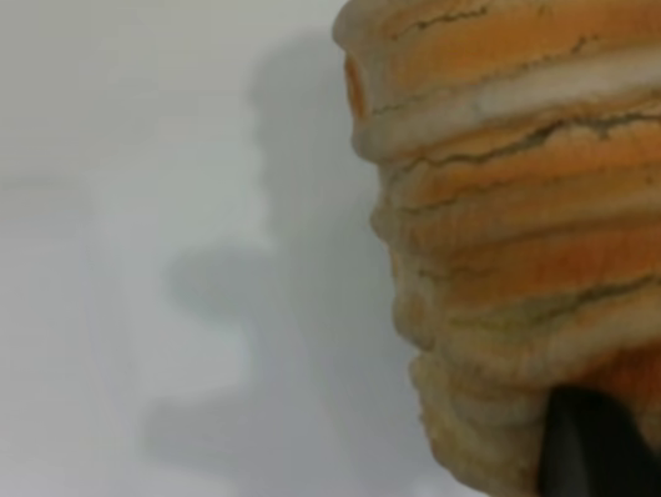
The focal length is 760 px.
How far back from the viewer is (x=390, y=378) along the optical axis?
334 mm

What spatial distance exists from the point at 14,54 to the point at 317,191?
0.480ft

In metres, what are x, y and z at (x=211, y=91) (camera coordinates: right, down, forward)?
(-0.053, -0.070, 0.342)

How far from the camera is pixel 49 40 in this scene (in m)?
0.342

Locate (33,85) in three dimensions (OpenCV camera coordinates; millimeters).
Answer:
(-131, -72, 340)

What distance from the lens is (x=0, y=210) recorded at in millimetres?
335

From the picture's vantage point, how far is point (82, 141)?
1.110 ft

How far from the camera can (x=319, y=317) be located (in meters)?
0.335

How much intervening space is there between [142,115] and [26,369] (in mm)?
121

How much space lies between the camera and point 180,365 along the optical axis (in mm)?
331

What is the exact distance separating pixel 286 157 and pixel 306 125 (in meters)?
0.017

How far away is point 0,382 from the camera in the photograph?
32.8cm

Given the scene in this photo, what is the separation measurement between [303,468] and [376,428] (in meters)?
0.036

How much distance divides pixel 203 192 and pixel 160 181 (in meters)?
0.020

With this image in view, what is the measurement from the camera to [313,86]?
344 mm

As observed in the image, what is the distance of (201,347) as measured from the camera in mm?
332

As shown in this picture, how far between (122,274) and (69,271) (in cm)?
2.3

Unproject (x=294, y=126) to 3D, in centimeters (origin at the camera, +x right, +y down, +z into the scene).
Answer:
(-1.6, -5.4, 34.2)
